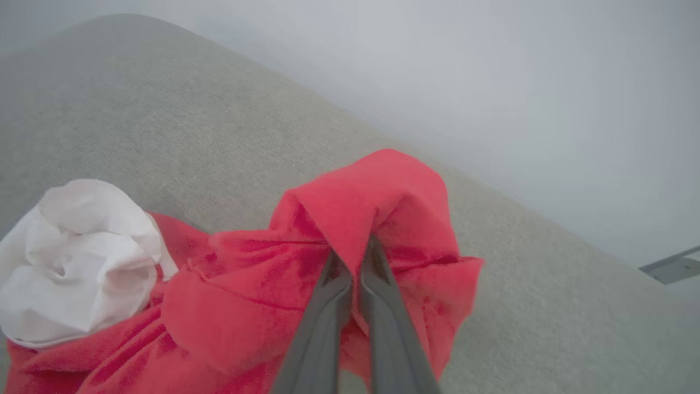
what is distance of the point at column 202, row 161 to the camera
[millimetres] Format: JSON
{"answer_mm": 267}
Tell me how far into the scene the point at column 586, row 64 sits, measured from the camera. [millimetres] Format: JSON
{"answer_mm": 275}
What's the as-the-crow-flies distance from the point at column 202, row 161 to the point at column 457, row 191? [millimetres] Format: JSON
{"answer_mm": 261}
